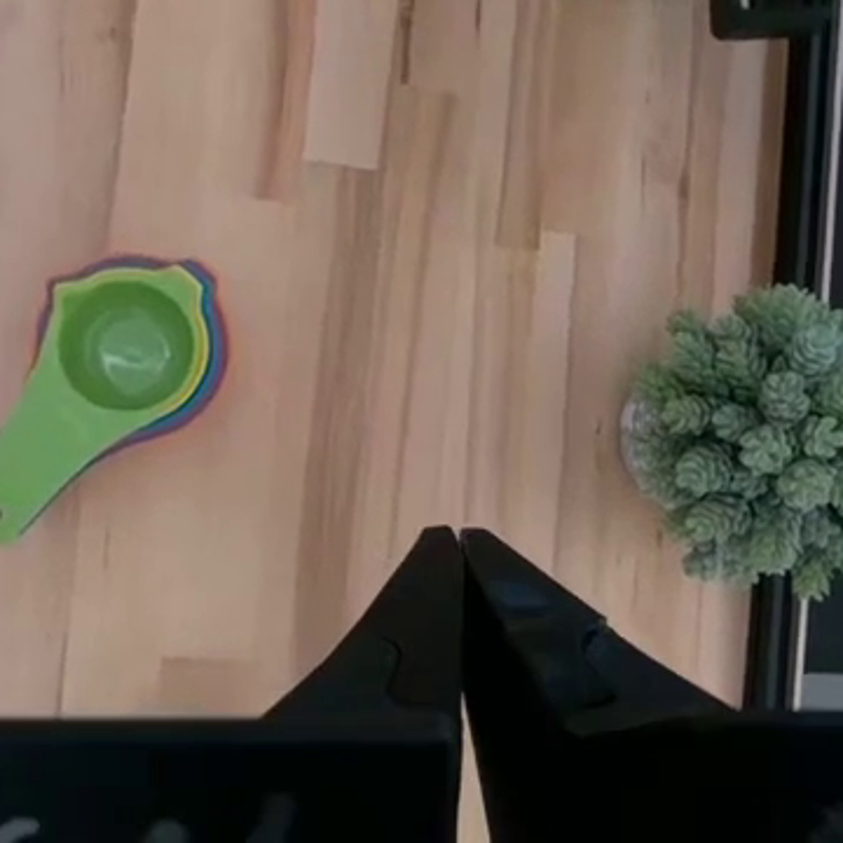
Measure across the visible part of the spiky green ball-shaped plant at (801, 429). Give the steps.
True span: about 12.8 cm
Edges: (773, 572), (826, 308)
Span in the image = sqrt((826 - 773)^2 + (572 - 308)^2) = 269 px
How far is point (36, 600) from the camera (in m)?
0.376
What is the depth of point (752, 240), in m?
0.472
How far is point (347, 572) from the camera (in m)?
0.409
